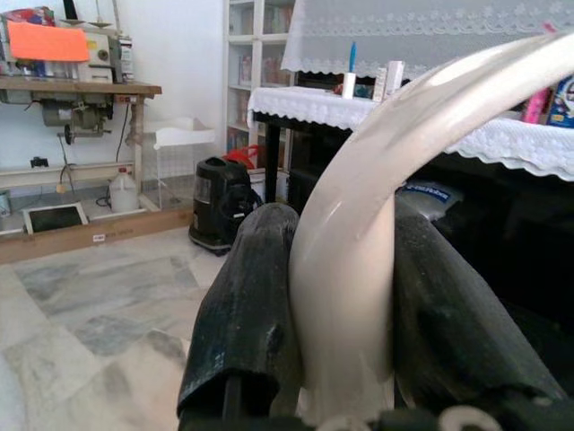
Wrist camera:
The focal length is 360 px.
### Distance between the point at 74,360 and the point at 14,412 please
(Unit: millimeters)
168 millimetres

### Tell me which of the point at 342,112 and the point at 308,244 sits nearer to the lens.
The point at 308,244

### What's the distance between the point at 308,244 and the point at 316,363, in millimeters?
22 millimetres

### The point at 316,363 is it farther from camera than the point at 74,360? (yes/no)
No

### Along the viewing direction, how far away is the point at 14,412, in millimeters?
879 millimetres

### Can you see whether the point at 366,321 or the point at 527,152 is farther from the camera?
The point at 527,152

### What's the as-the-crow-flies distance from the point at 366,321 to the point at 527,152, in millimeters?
1104 millimetres

